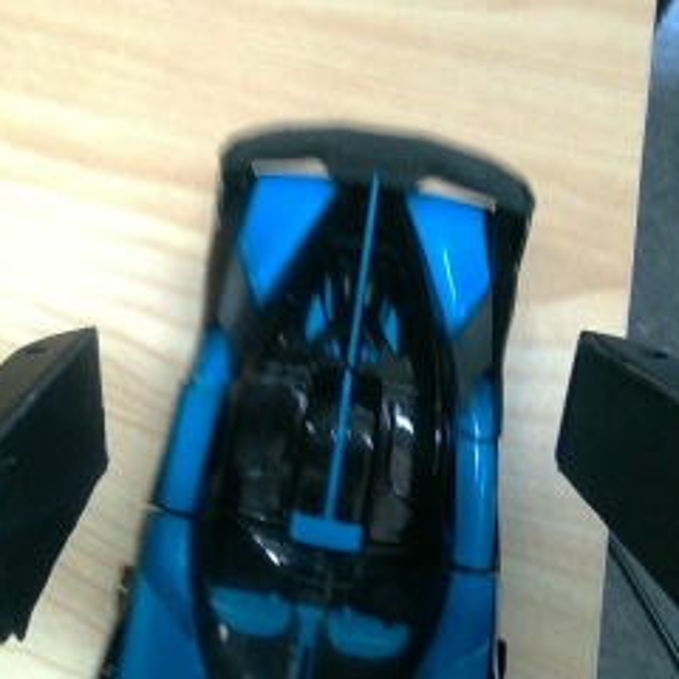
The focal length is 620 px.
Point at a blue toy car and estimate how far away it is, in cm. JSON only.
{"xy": [315, 572], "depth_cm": 10.3}
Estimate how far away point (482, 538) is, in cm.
10.8
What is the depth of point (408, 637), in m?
0.101
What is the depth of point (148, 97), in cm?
18.6
